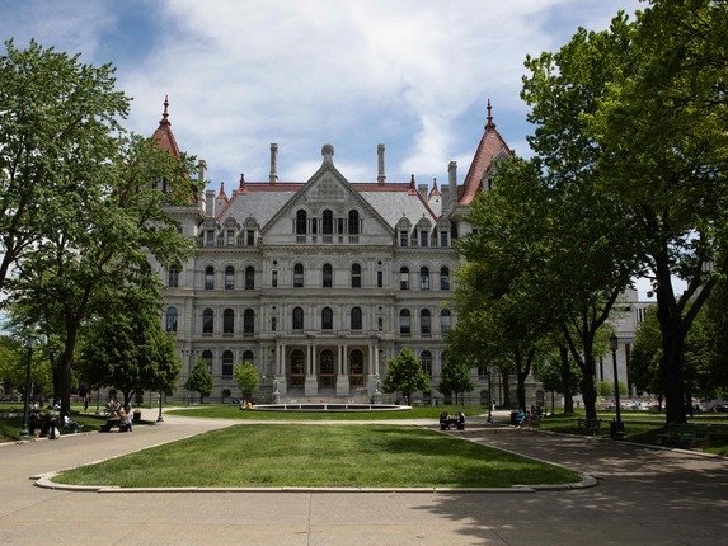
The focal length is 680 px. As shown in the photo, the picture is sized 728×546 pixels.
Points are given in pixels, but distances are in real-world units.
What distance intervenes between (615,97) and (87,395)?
49.3 m

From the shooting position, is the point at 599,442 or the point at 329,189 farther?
the point at 329,189

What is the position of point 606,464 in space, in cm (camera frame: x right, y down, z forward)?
(651, 514, 1874)

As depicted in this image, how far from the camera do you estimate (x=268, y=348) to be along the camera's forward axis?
2855 inches

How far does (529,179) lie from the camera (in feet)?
93.1

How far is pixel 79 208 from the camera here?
27.1m

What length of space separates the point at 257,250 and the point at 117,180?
4561 centimetres

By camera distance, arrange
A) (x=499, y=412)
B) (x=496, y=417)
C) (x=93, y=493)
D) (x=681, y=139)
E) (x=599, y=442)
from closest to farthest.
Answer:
(x=93, y=493) → (x=681, y=139) → (x=599, y=442) → (x=496, y=417) → (x=499, y=412)

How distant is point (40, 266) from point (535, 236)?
2139cm

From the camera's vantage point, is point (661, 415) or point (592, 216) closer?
point (592, 216)

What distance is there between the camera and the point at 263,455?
19145mm

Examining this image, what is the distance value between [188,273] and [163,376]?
33901 millimetres

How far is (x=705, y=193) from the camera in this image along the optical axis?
17.7 metres

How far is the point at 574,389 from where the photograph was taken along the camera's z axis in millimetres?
68476

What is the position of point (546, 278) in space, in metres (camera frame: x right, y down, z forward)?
(7.74, 0.24, 29.31)

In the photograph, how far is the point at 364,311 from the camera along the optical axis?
7267 cm

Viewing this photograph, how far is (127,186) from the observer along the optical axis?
32.9 metres

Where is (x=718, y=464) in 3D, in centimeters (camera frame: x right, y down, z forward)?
(952, 514, 1891)

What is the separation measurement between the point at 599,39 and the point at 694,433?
14.1 meters

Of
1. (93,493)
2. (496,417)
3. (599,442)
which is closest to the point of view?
(93,493)

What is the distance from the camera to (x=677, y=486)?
1438 cm

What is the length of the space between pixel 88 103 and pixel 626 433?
2675 cm

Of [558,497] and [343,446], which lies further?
[343,446]
